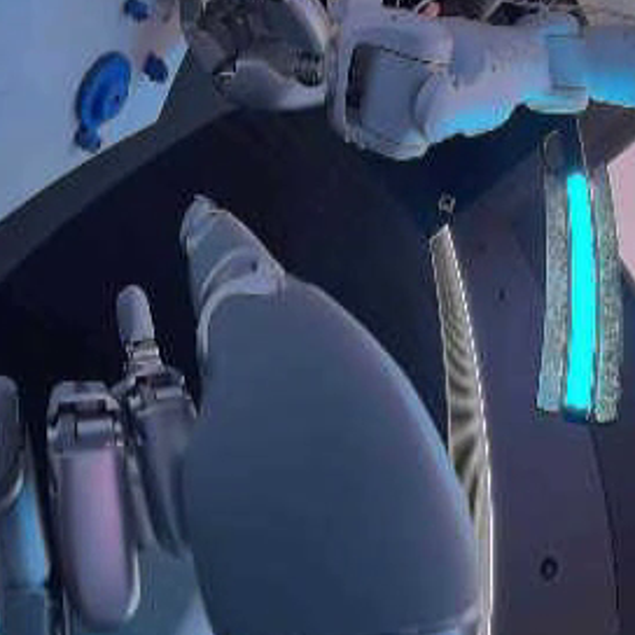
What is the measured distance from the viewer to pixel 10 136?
0.131 metres

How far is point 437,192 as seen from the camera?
262.1 centimetres

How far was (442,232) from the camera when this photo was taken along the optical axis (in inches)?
105.71

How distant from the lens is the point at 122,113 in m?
0.267

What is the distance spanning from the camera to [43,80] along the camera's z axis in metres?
0.134

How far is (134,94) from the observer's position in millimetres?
265

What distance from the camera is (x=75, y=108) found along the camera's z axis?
7.37 inches

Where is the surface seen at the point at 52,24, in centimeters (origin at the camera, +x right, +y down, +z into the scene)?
(-14.2, -15.0, 11.3)

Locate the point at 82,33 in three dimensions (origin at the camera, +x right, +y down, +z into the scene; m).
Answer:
(-0.146, -0.167, 0.145)

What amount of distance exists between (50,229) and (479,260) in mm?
2534

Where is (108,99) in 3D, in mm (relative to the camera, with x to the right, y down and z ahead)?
(-163, -155, 202)

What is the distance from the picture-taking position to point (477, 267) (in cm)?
224.8

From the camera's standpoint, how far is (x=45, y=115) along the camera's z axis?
156 millimetres

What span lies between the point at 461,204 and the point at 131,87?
2.884 m
